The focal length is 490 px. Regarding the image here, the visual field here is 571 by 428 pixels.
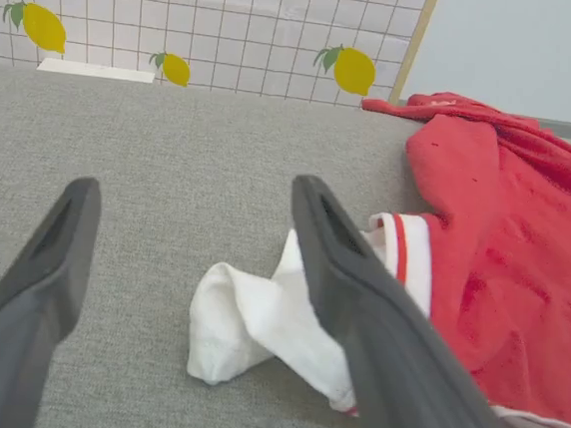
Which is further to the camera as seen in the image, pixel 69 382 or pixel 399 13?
pixel 399 13

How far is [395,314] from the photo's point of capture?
7.8 cm

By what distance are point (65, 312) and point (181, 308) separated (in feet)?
0.467

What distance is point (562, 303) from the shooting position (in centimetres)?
27.3

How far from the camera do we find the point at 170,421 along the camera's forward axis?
18.5 centimetres

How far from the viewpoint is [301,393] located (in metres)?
0.208

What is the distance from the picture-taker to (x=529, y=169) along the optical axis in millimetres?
389

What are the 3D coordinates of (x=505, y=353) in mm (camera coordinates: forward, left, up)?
(231, -89, -57)

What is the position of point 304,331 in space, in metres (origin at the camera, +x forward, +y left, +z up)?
(0.196, -0.006, -0.044)

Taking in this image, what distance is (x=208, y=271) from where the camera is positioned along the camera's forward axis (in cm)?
21.7

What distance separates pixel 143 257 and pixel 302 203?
0.503ft

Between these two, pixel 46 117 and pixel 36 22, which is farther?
pixel 36 22

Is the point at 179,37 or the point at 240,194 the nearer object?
the point at 240,194

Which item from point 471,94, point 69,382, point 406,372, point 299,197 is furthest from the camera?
point 471,94

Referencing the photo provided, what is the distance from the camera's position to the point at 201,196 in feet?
0.928

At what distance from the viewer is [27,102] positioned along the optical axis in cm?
32.8

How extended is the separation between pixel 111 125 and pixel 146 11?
58.7 cm

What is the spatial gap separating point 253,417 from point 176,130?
0.686ft

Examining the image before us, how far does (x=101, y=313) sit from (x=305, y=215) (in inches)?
5.64

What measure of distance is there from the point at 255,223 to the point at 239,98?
172 mm

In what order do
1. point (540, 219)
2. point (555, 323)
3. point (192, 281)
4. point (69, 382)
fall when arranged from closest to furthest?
1. point (69, 382)
2. point (192, 281)
3. point (555, 323)
4. point (540, 219)

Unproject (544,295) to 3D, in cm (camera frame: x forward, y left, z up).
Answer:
(27.2, -12.3, -3.8)

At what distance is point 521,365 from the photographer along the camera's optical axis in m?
0.230
